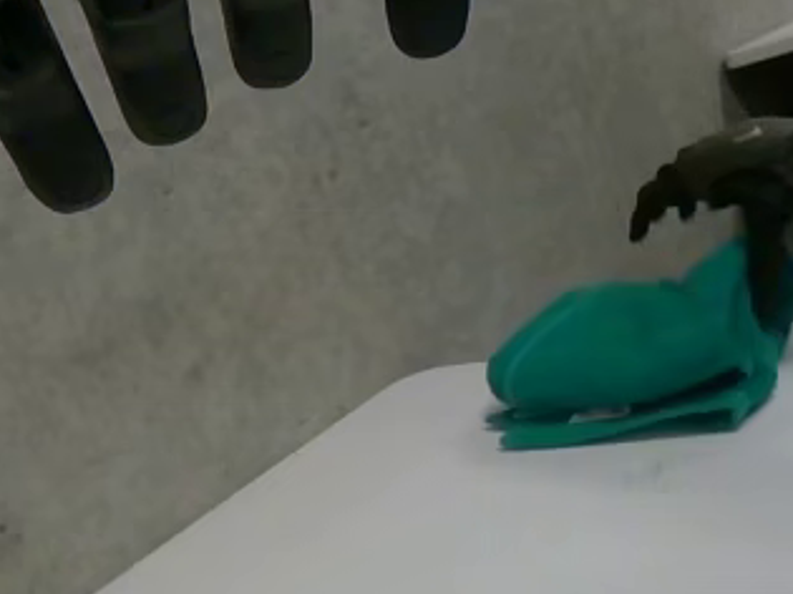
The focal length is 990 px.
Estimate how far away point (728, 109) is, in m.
1.688
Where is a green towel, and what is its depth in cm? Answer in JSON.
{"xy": [620, 361], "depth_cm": 65.2}
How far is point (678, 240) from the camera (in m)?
1.512
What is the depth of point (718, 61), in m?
1.658
